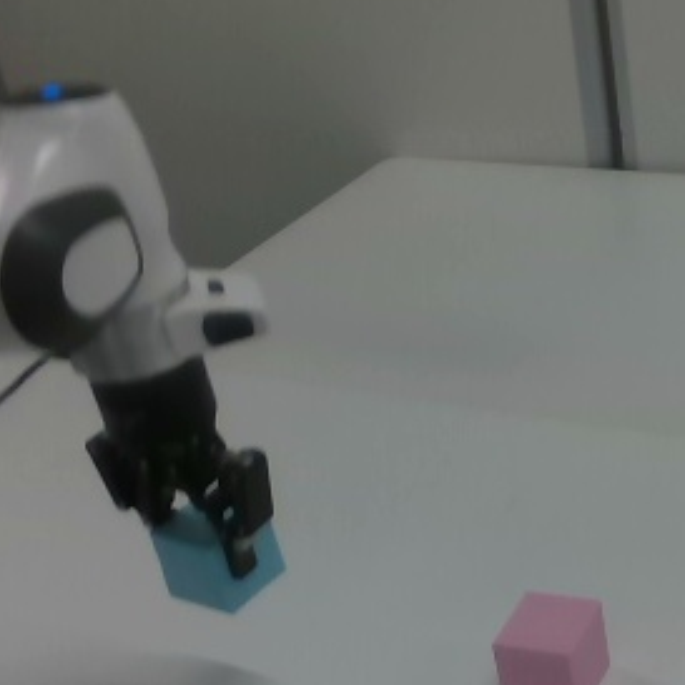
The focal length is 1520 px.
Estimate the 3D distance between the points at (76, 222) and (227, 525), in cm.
26.5
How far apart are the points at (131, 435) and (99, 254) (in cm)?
16.5
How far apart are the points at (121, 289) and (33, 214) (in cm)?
6.9
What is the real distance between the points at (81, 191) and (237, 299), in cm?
13.4
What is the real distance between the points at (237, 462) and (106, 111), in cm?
24.3
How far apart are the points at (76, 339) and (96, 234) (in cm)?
6.2
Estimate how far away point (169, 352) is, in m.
0.975
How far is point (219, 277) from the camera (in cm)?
101.3
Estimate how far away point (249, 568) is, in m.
1.082
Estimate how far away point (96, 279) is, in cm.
87.3
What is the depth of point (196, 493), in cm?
104.2
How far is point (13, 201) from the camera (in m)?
0.849
